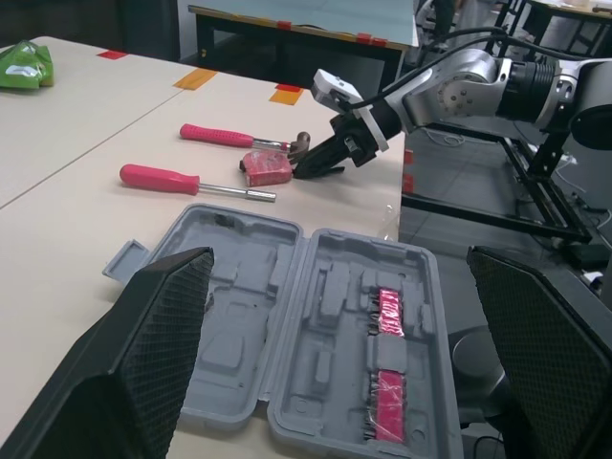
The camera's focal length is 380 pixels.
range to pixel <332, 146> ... 0.447 meters
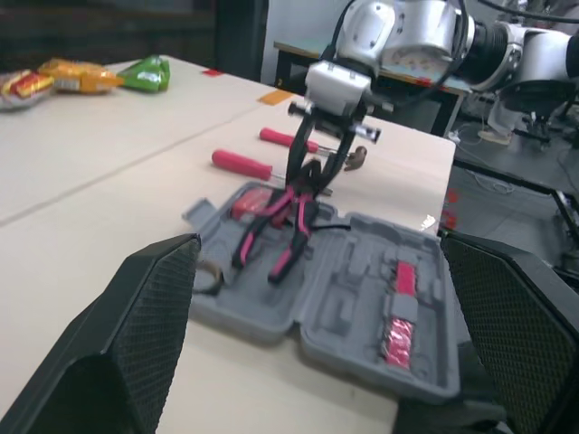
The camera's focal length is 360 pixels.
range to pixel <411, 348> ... 0.273 meters
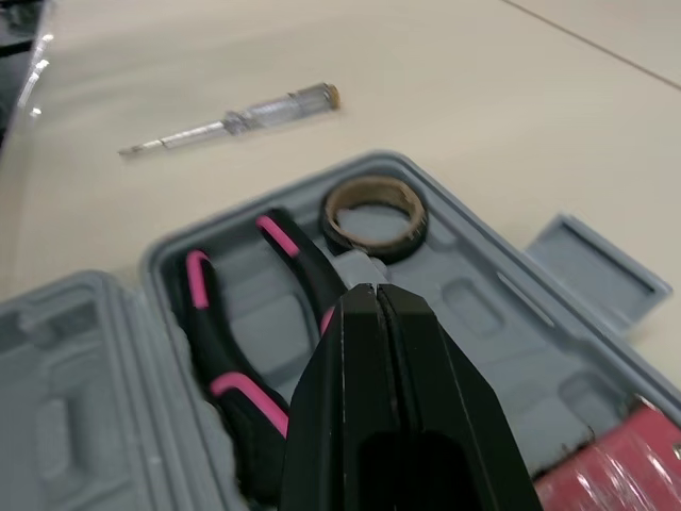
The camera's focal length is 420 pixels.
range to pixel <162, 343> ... 0.134 meters
